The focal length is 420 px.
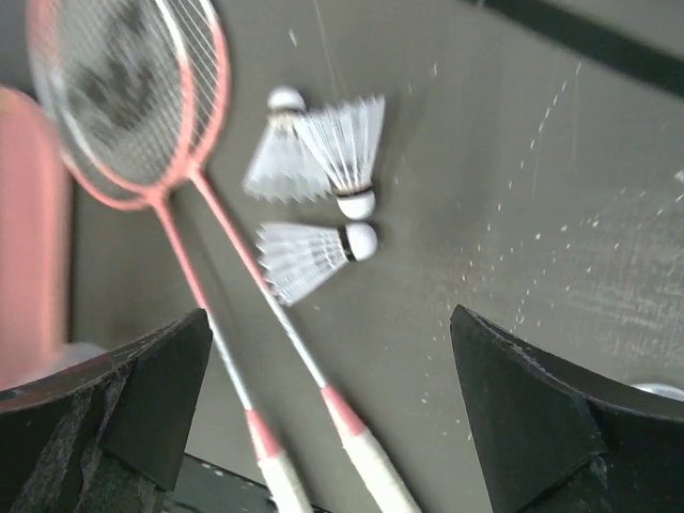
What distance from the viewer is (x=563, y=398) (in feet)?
0.255

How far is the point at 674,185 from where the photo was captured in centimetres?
23.7

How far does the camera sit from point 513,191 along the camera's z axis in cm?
27.2

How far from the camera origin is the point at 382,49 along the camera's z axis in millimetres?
291

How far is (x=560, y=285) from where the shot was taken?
270 mm

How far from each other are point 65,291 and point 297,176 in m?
0.330

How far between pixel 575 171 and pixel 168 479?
265mm

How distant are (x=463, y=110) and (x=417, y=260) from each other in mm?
107

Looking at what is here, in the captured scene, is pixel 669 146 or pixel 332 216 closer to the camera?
pixel 669 146

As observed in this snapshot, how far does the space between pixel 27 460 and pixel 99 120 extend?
1.386 feet

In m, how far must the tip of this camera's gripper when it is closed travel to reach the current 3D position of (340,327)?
0.196

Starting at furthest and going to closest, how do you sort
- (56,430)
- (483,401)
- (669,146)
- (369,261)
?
(369,261) > (669,146) > (483,401) > (56,430)

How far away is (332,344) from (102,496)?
0.271 meters

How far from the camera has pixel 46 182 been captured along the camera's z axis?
1.385 ft

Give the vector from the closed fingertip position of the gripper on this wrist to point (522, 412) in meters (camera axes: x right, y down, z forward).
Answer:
(0.044, 0.014, -0.055)

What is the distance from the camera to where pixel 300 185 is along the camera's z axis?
1.043ft

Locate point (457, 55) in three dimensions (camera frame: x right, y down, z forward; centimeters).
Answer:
(7.6, -13.4, 27.2)

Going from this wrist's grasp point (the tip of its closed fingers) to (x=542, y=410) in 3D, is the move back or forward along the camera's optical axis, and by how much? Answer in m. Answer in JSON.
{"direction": "back", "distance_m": 0.064}

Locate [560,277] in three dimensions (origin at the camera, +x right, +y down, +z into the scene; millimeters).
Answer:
(142, 11, 269)

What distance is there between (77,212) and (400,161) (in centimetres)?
36.0

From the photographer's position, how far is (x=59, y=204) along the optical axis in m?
0.426

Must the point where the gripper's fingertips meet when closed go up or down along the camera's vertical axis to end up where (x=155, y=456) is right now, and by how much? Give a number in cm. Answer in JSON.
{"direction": "down", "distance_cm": 2.9}

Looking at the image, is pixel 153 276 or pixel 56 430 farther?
pixel 153 276

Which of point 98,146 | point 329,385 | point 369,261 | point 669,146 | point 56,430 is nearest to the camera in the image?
point 56,430

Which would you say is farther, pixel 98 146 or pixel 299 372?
pixel 98 146

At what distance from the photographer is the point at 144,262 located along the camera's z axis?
420 mm

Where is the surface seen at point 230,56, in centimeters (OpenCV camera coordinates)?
(-9.1, -16.7, 34.1)
